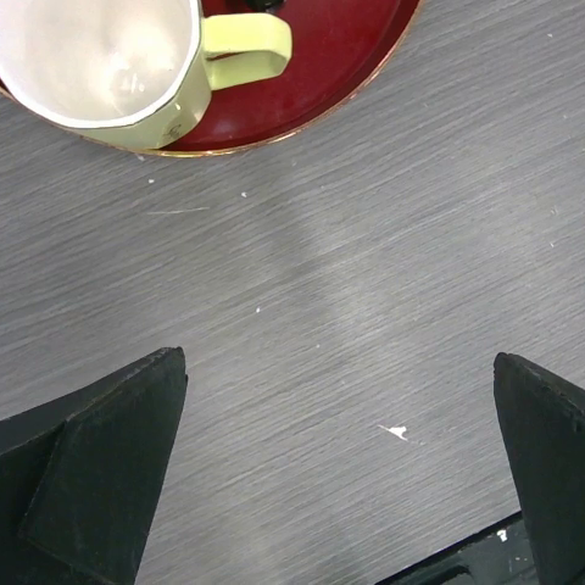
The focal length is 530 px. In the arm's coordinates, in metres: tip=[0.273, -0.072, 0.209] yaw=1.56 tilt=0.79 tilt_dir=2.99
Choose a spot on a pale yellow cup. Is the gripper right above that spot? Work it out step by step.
Pale yellow cup: pixel (105, 63)
Spot straight below the gripper: (299, 295)
Gap right in the image ≈ -0.090 m
Gap up in the image ≈ 0.113 m
Image right, in the arm's axes = (cos(yaw), sin(yaw)) = (cos(1.56), sin(1.56)) = (0.011, 1.000)
Image up, in the arm's axes = (-sin(yaw), cos(yaw)) = (-1.000, 0.011)
Move = gap right · image right + gap up · image up = -0.090 · (0.011, 1.000) + 0.113 · (-1.000, 0.011) = (-0.114, -0.089) m
Goal = tip + move = (0.273, -0.072) + (-0.114, -0.089) = (0.159, -0.161) m
Distance to move = √((-0.114)² + (-0.089)²) = 0.145 m
Lined up (within 0.02 m)? 0.145 ≥ 0.02, so no
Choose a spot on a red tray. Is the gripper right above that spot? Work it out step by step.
Red tray: pixel (349, 31)
Spot straight below the gripper: (299, 295)
Gap right in the image ≈ 0.030 m
Gap up in the image ≈ 0.162 m
Image right, in the arm's axes = (cos(yaw), sin(yaw)) = (cos(1.56), sin(1.56)) = (0.011, 1.000)
Image up, in the arm's axes = (-sin(yaw), cos(yaw)) = (-1.000, 0.011)
Move = gap right · image right + gap up · image up = 0.030 · (0.011, 1.000) + 0.162 · (-1.000, 0.011) = (-0.162, 0.032) m
Goal = tip + move = (0.273, -0.072) + (-0.162, 0.032) = (0.111, -0.040) m
Distance to move = √((-0.162)² + 0.032²) = 0.165 m
Lined up (within 0.02 m)? 0.165 ≥ 0.02, so no
